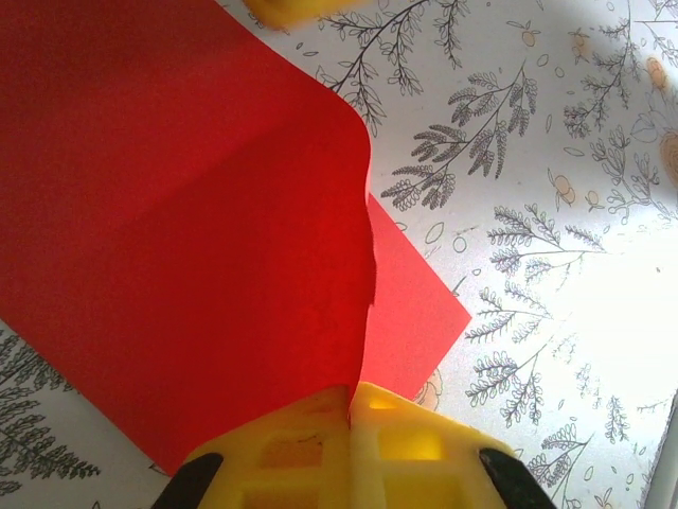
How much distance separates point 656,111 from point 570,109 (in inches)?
3.04

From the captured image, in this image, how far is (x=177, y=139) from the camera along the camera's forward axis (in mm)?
112

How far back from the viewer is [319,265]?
4.83 inches

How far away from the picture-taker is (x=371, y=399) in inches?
3.25

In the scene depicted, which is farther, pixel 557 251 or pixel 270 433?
pixel 557 251

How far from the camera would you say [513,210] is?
0.547 feet

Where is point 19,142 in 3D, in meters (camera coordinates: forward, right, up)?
(0.097, -0.077, 0.027)

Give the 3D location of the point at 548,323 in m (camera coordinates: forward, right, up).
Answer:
(0.162, 0.081, -0.027)

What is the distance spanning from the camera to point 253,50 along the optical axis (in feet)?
0.422

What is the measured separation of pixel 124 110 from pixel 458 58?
132 millimetres

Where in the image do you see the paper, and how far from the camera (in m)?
[180, 232], 0.108 m

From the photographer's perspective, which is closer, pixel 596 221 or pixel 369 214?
pixel 369 214

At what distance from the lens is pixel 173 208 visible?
0.108 m

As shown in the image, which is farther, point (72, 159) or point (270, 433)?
point (72, 159)

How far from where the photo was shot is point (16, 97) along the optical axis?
9.9 centimetres

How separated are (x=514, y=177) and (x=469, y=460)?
0.137m

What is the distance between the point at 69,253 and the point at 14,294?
0.045 feet

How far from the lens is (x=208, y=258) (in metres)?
0.110
